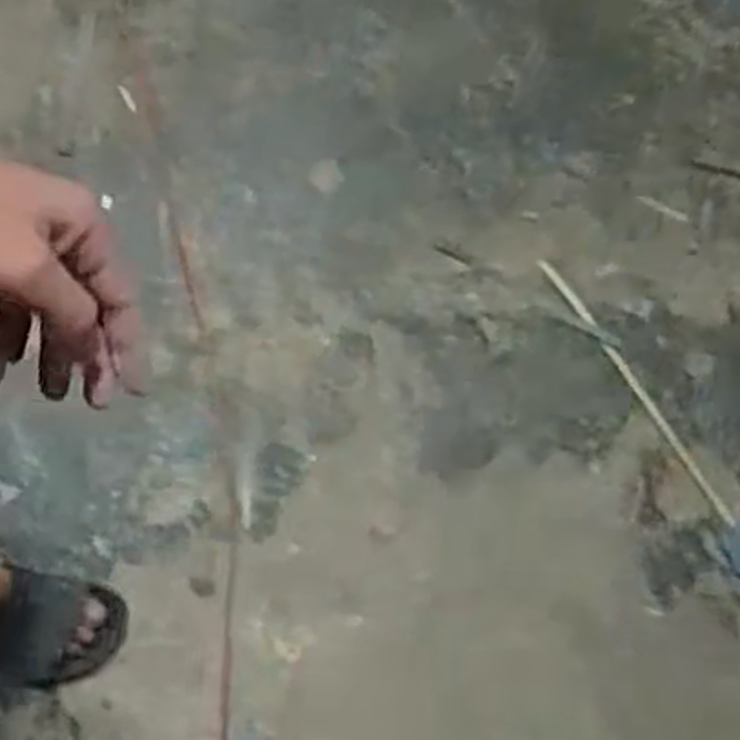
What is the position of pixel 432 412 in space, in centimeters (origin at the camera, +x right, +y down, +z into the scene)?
(7.3, 5.0, 135.8)

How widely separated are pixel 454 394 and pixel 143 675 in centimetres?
47.5

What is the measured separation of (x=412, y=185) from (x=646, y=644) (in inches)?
23.97

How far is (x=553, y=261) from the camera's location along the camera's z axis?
142.9cm

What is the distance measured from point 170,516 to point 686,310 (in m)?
0.661

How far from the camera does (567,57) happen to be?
148.1 centimetres

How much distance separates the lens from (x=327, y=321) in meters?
1.372

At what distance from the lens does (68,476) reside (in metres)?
1.285

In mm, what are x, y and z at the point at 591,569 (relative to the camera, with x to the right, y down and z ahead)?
(254, 229, 1351)

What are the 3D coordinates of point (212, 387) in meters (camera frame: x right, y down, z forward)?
(-0.182, 0.020, 1.325)

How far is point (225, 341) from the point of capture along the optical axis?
1.338 m

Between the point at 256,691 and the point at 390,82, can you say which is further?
the point at 390,82

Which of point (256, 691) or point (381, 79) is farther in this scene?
point (381, 79)

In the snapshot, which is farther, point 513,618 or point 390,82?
point 390,82

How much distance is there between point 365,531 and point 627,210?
0.517 m

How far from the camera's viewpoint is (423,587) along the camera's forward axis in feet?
4.328

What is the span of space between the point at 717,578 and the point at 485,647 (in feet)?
0.933

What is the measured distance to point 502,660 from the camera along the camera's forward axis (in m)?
1.325

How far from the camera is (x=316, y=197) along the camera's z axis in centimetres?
141.1

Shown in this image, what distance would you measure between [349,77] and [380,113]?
0.064m

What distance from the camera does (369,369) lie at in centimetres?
135.2
